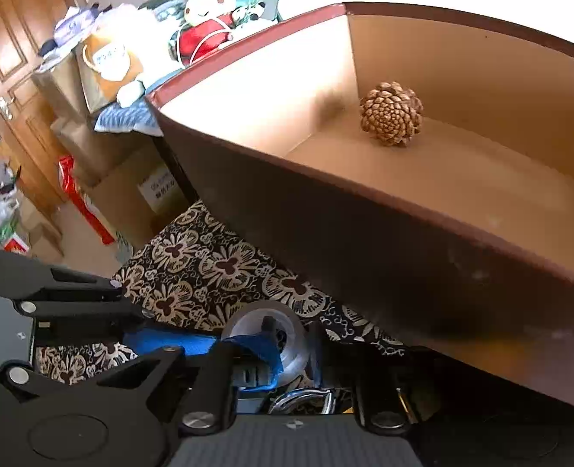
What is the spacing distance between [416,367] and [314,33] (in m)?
0.256

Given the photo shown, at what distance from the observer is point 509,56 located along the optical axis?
0.167 metres

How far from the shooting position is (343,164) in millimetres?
245

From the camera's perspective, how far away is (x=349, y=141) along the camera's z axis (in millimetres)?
263

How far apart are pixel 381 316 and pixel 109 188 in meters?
1.170

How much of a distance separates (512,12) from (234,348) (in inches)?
26.19

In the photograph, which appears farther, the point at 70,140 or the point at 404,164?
the point at 70,140

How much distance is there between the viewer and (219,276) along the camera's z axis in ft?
0.667

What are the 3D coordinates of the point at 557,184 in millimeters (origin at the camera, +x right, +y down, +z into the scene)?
(208, -41, 180)

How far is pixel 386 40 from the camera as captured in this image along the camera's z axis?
9.26 inches

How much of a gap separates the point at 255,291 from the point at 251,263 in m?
0.022

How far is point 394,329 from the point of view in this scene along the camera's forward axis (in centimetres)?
13.6

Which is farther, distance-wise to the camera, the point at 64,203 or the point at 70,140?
the point at 64,203

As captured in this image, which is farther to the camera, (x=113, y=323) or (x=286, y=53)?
(x=286, y=53)

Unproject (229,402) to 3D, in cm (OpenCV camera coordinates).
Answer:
(-1.3, 3.7, 6.2)

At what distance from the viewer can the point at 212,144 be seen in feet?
0.343

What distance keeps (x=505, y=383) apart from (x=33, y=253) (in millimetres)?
2122

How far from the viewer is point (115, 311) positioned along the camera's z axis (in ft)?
0.429

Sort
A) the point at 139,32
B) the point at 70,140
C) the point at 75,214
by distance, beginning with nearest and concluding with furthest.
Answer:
the point at 139,32, the point at 70,140, the point at 75,214

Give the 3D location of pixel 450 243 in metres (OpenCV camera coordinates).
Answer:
(0.033, 0.002, 0.060)

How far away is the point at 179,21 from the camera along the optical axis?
0.675m

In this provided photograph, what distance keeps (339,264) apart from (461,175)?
153 millimetres

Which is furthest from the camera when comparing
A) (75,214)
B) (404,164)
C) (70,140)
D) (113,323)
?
(75,214)
